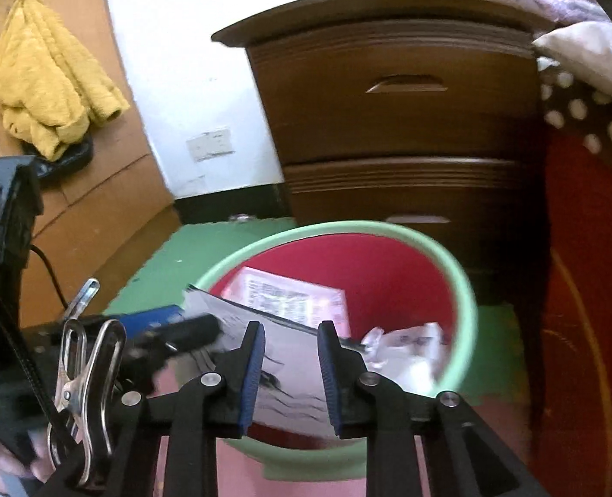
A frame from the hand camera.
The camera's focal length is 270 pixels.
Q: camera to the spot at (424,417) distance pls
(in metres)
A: 0.064 metres
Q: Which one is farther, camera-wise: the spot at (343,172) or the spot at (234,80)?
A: the spot at (234,80)
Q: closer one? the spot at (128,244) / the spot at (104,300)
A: the spot at (104,300)
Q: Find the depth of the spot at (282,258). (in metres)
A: 0.309 metres
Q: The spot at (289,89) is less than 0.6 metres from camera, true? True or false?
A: true
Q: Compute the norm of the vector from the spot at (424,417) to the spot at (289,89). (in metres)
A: 0.362 metres
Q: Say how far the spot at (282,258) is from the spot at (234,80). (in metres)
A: 0.636 metres
